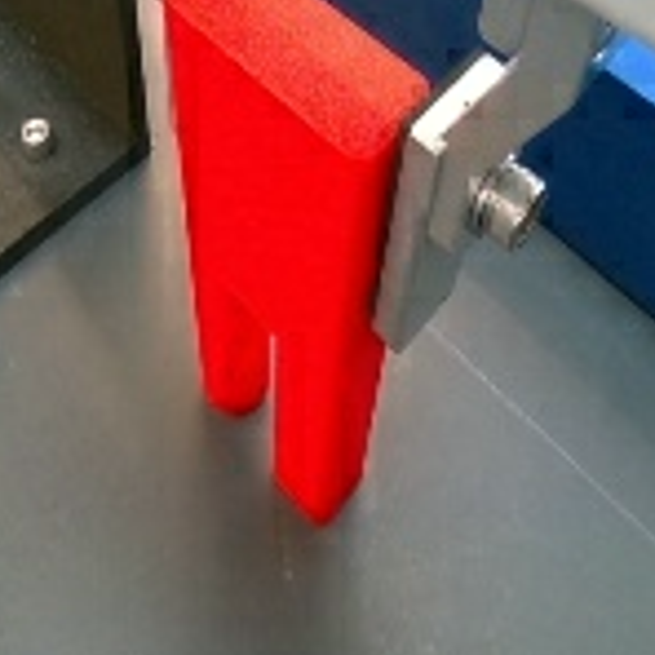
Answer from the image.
| distance from camera to the spot at pixel (387, 117) (m) | 0.111 |
| true distance the spot at pixel (134, 258) to the spot at pixel (471, 449) (m) | 0.114 |
| distance from camera to the spot at pixel (648, 192) (m) | 0.215 |
| the spot at pixel (351, 272) depth from viewpoint (m) | 0.124 |
| the spot at pixel (134, 258) depth estimate (m) | 0.222 |
| the spot at pixel (46, 546) depth from viewpoint (m) | 0.175 |
